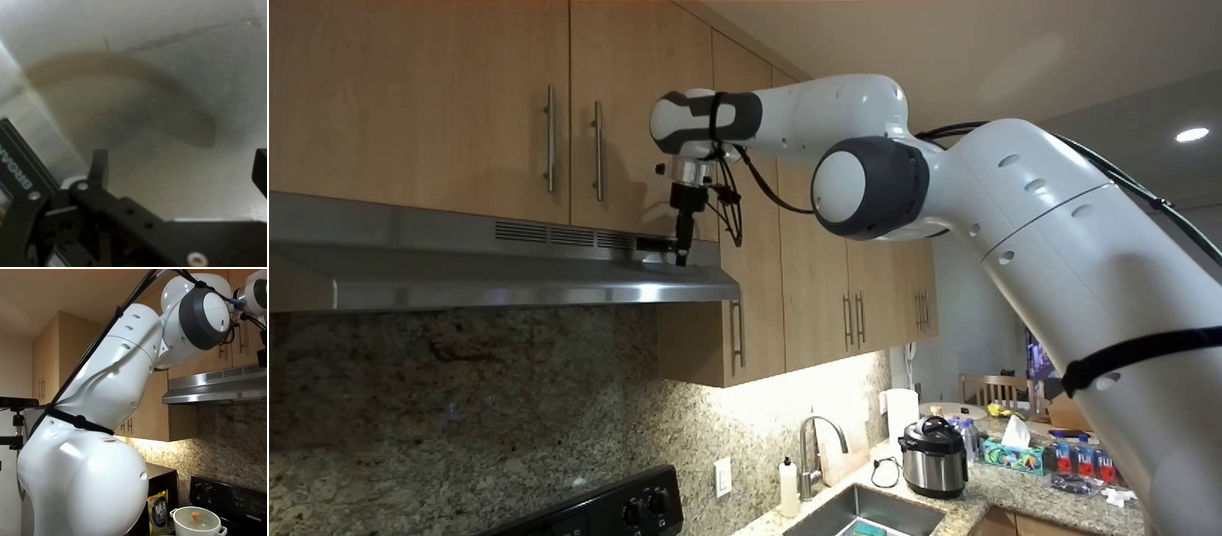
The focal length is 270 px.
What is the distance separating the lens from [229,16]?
159mm

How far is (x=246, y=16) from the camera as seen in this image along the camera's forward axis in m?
0.158

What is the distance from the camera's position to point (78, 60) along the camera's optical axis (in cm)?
16.9

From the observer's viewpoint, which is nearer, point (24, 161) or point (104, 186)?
point (104, 186)

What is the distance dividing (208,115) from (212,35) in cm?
4.9

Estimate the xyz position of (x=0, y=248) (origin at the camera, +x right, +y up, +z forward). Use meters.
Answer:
(-0.039, -0.034, 0.080)

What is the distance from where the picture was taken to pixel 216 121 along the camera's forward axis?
0.581 ft

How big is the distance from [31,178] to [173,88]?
101 mm

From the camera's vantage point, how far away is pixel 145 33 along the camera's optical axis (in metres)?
0.163

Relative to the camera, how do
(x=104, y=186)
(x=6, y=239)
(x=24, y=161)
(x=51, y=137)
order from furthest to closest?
1. (x=51, y=137)
2. (x=24, y=161)
3. (x=104, y=186)
4. (x=6, y=239)

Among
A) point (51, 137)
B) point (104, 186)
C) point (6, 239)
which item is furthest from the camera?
point (51, 137)

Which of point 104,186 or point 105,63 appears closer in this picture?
point 104,186

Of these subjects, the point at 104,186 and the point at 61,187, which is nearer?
the point at 104,186

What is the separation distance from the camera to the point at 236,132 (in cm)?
17.9

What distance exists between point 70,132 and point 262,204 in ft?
0.470

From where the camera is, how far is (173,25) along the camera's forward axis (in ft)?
0.528

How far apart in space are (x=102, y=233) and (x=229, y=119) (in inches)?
4.64

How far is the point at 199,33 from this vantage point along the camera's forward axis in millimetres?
162

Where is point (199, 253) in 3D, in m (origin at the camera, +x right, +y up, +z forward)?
(0.017, -0.031, 0.071)

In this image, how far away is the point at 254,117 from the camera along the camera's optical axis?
176 millimetres

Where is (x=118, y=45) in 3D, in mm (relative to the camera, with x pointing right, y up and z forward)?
(-9, 54, 166)

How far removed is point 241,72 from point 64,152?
123 mm

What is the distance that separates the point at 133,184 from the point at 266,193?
86 mm
